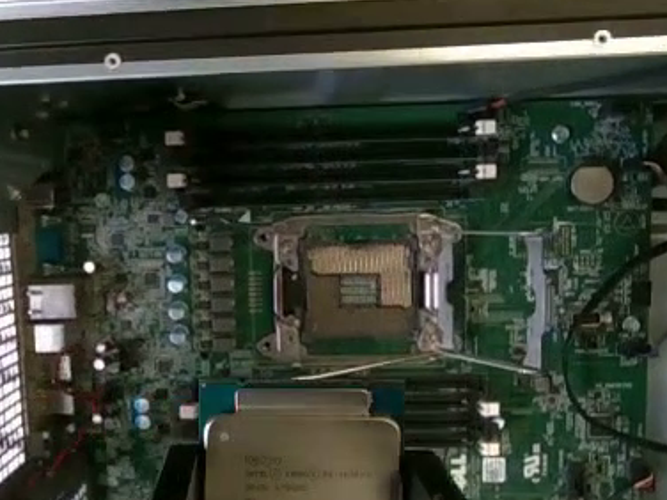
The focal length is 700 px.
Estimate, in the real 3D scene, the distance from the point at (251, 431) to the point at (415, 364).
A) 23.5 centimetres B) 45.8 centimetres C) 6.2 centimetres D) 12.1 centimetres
A

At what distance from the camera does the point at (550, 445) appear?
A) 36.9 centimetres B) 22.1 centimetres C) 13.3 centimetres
A

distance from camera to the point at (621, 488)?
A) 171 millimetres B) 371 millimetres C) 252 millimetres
B

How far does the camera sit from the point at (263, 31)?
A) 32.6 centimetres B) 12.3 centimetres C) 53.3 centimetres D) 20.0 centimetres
D

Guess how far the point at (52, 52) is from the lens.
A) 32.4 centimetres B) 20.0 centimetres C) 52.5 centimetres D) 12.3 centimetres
B

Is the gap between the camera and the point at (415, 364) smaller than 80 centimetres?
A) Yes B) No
A

